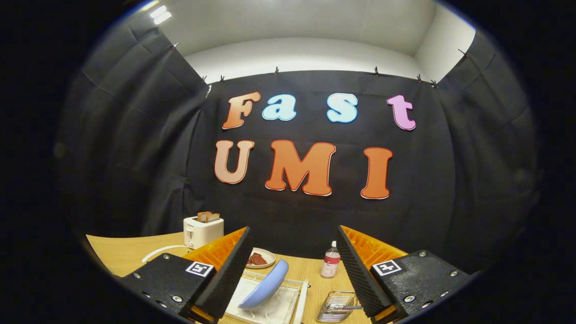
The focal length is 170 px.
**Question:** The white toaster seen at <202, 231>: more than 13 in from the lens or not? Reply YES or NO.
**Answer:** YES

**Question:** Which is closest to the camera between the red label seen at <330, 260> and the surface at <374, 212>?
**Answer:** the red label seen at <330, 260>

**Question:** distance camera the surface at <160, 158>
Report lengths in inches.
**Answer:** approx. 32.9 in

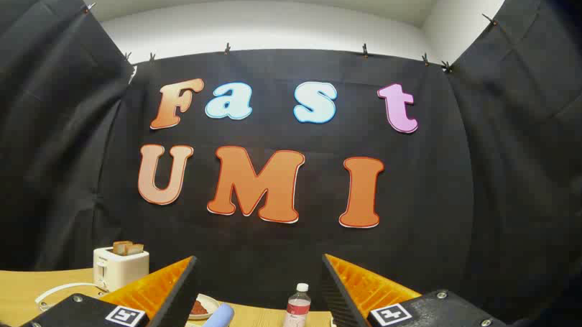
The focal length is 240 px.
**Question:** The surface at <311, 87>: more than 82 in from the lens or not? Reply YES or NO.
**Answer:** NO

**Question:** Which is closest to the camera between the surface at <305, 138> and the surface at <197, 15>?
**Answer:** the surface at <305, 138>

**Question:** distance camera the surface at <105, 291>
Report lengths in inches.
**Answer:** approx. 16.3 in

